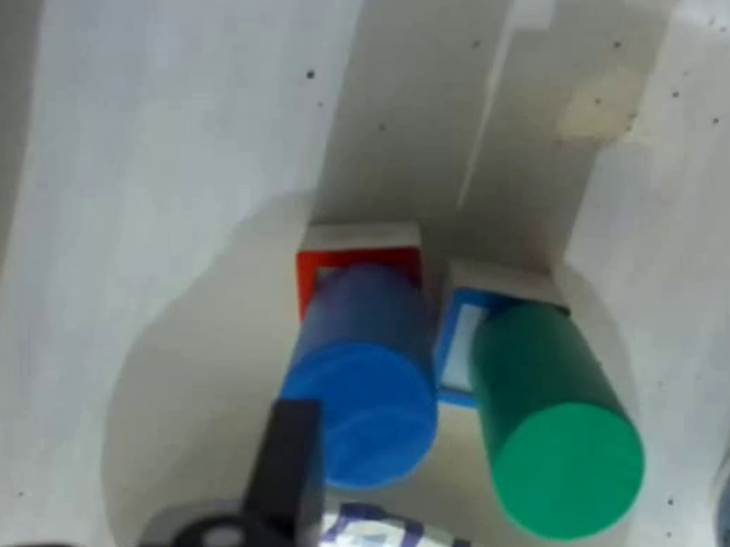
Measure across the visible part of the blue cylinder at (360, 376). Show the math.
Physical size ≈ 2.7 cm
Edge pixels: (284, 385), (431, 369)
Size in the image = √((431 − 284)² + (385 − 369)²) = 148 px
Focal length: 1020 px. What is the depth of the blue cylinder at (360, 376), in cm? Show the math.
Depth = focal length × physical size / size in the image = 1020 × 2.7 / 148 = 18.6 cm
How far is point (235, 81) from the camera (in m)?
0.255
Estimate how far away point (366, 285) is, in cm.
21.9
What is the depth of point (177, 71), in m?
0.254
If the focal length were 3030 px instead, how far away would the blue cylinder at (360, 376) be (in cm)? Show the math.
Depth = focal length × physical size / size in the image = 3030 × 2.7 / 148 = 55.3 cm
